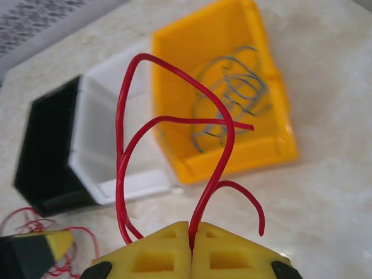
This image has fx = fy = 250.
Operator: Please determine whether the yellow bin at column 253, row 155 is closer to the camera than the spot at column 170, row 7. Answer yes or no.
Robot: Yes.
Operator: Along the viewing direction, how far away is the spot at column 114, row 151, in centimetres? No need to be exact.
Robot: 35cm.
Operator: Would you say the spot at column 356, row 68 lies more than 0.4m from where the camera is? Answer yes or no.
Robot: No.
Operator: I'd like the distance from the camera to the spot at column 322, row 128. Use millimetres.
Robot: 243mm.
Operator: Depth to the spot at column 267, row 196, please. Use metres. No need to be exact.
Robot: 0.25m.
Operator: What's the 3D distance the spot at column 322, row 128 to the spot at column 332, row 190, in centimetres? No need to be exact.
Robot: 6cm.
